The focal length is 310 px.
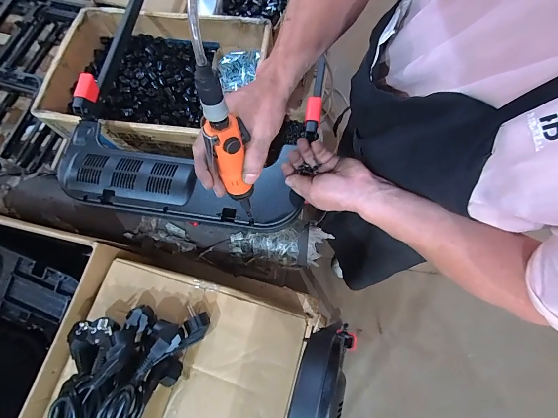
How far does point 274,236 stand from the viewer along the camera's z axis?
0.573 meters

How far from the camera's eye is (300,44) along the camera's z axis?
1.251 ft

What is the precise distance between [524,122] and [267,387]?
0.439 metres

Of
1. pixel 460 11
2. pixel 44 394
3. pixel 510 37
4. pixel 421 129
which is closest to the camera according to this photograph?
pixel 510 37

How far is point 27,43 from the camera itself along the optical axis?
176.6 centimetres

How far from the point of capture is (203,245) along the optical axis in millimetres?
596

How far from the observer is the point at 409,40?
12.42 inches

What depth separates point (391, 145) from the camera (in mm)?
391

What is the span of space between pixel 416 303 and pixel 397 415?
445 millimetres

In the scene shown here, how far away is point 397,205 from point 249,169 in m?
0.210

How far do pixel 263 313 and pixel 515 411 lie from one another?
1.357 metres

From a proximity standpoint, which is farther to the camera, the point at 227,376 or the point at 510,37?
the point at 227,376

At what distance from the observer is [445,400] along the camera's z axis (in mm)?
1235

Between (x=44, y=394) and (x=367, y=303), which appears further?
(x=367, y=303)

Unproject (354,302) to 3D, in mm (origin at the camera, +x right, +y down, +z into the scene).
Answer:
(332, 410, 1343)

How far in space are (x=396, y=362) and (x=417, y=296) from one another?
28.7cm

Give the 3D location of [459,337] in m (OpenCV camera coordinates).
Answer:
(0.758, 0.540, 1.287)

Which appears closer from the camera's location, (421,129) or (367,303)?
(421,129)

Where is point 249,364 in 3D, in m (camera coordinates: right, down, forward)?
(-0.045, 0.234, 0.461)

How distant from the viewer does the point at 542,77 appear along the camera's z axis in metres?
0.209

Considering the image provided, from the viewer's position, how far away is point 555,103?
0.667 feet

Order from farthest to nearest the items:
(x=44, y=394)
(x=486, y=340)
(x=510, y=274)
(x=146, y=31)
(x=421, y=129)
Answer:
(x=486, y=340) → (x=146, y=31) → (x=44, y=394) → (x=510, y=274) → (x=421, y=129)

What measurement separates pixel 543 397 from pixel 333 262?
0.951 m
